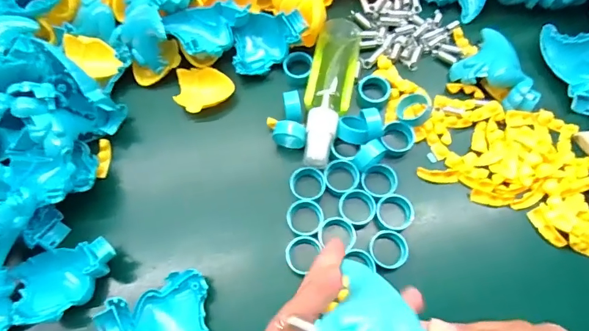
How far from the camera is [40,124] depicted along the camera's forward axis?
10.72 inches

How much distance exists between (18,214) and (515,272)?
1.094ft

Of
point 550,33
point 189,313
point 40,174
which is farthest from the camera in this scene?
point 550,33

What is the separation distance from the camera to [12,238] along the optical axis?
263 mm

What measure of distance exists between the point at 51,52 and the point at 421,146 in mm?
282

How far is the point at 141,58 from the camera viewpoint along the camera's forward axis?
0.328 m

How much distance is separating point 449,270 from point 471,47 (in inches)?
7.34

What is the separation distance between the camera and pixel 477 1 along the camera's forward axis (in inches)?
13.59

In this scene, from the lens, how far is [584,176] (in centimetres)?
29.2

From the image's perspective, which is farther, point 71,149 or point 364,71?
point 364,71

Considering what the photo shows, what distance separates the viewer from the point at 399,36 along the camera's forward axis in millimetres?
345

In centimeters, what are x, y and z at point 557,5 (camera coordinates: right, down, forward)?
(22.2, -13.5, 34.1)

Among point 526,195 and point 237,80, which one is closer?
point 526,195

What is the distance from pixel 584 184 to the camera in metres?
0.287

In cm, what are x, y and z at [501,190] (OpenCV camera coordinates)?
(15.1, 1.8, 29.6)

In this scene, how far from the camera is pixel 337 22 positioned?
0.325 meters

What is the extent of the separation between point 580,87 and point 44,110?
40.6 centimetres

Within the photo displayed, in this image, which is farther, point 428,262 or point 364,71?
point 364,71

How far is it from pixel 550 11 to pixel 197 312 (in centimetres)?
37.5

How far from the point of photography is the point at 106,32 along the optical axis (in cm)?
34.3

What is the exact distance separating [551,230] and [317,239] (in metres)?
0.162

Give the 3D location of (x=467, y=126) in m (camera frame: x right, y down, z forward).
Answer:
(0.135, -0.030, 0.317)

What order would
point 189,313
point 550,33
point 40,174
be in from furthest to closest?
point 550,33, point 40,174, point 189,313
